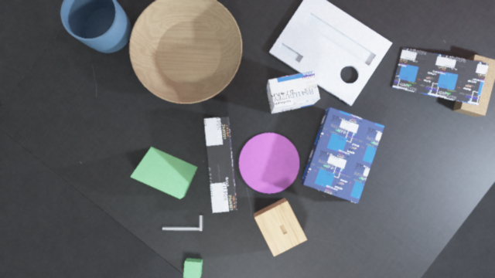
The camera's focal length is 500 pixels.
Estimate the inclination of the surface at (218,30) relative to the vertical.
approximately 49 degrees

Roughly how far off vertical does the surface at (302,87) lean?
approximately 90 degrees

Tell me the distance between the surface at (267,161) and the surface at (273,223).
approximately 10.9cm

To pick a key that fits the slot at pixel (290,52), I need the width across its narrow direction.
approximately 1.3cm

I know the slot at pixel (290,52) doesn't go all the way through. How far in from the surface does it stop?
approximately 0.6cm

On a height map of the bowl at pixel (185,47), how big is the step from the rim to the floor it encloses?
approximately 4.0cm

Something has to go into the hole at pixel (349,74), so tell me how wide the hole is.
approximately 3.1cm

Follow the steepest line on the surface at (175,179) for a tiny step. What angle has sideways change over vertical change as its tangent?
approximately 44 degrees

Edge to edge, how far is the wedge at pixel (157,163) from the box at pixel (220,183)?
approximately 2.2cm

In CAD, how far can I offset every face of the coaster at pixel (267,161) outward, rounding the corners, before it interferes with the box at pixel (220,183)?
approximately 1.0cm

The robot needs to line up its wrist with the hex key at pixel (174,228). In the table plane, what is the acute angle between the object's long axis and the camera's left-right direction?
approximately 1 degree

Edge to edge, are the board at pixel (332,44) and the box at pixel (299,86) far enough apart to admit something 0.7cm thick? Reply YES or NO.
NO

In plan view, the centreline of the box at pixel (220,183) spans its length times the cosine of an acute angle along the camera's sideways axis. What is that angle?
approximately 85 degrees

